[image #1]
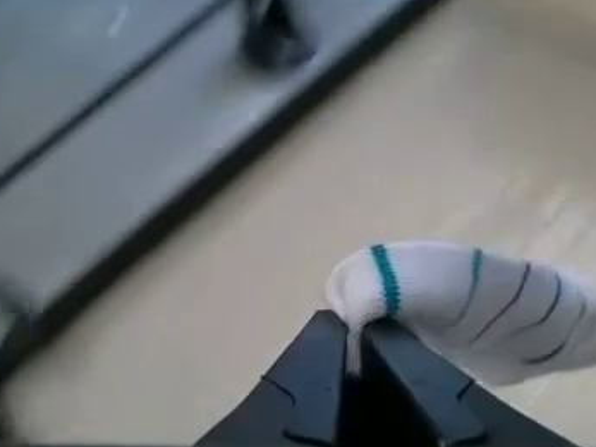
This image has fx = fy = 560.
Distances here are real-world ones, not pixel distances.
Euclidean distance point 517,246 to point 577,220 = 4.2 cm
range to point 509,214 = 37.2 cm
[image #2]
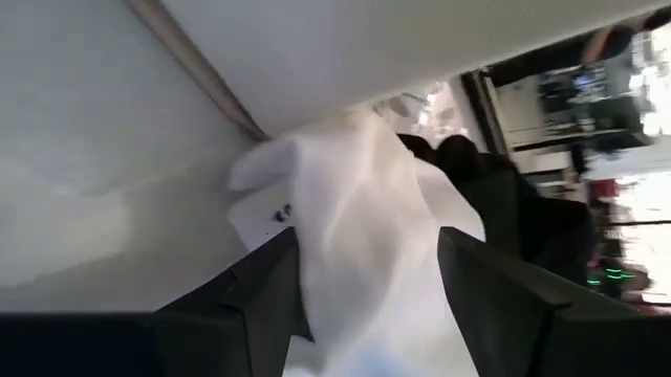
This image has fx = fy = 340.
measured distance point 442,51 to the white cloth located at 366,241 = 6.3 cm
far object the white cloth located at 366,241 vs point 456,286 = The white cloth located at 366,241
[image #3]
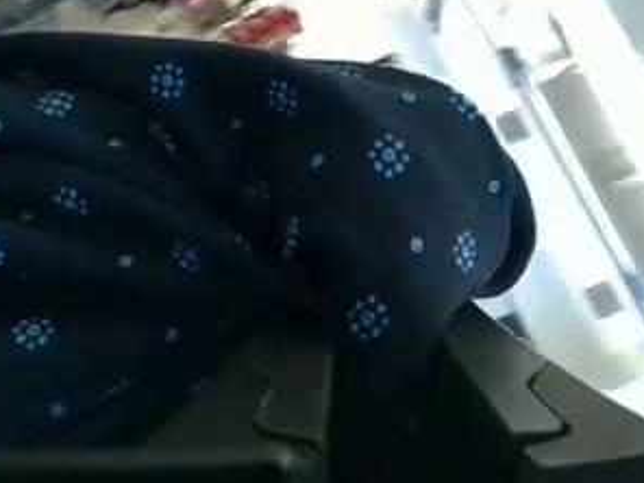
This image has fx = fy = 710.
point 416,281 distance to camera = 8.8 cm
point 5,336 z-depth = 9.9 cm
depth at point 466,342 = 7.9 cm
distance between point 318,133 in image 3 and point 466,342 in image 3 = 3.4 cm
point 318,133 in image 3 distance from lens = 9.5 cm
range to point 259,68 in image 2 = 12.6 cm
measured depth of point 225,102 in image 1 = 142.3 cm
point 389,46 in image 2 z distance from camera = 10.4 cm
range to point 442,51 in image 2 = 10.0 cm
